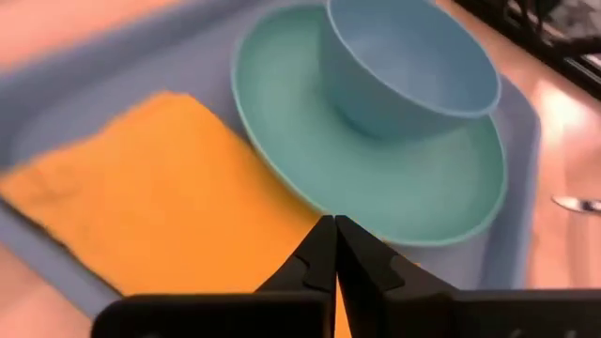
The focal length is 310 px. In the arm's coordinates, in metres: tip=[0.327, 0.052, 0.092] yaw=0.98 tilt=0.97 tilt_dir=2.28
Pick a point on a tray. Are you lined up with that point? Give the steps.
Tray: at (63, 95)
Spot straight below the gripper: (264, 282)
Offset right in the picture ~ -0.143 m
Offset up in the picture ~ 0.106 m
Picture right, in the arm's axes = (cos(yaw), sin(yaw)) = (cos(0.98), sin(0.98)) = (0.557, 0.830)
Picture up, in the arm's axes = (-sin(yaw), cos(yaw)) = (-0.830, 0.557)
Move = offset right * picture right + offset up * picture up = -0.143 * (0.557, 0.830) + 0.106 * (-0.830, 0.557) = (-0.168, -0.060) m
New position = tip + move = (0.327, 0.052) + (-0.168, -0.060) = (0.159, -0.008) m
Distance to move = sqrt((-0.168)**2 + (-0.060)**2) = 0.178 m
Lined up (within 0.02 m)? 0.178 >= 0.02, so no
